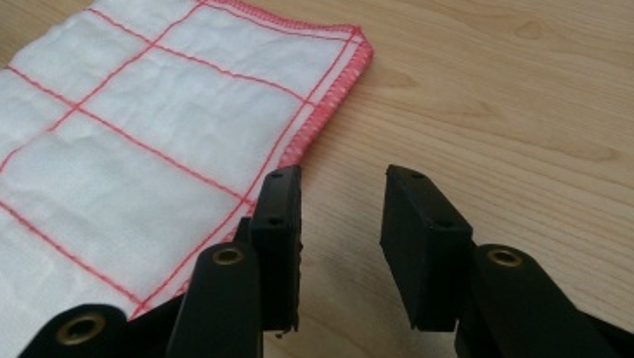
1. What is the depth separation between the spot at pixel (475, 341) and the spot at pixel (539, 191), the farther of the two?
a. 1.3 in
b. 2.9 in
b
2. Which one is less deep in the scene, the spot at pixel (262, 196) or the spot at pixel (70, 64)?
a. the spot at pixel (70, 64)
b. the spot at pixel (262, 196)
b
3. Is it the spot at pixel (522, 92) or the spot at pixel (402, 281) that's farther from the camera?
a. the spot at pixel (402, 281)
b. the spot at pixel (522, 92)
b
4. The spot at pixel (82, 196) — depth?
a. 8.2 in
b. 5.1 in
b
